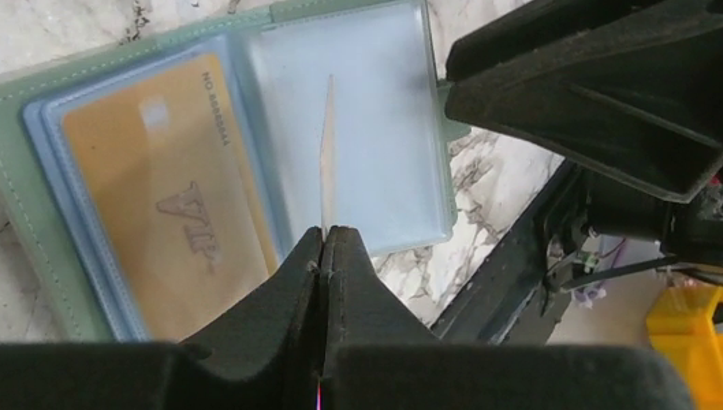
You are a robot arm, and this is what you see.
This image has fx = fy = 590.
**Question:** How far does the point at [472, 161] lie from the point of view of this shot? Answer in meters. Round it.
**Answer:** I'd estimate 0.35 m.

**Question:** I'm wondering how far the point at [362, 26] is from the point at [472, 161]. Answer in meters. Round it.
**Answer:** Approximately 0.18 m.

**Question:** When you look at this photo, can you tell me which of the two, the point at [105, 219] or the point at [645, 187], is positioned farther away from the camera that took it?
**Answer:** The point at [645, 187] sits farther back.

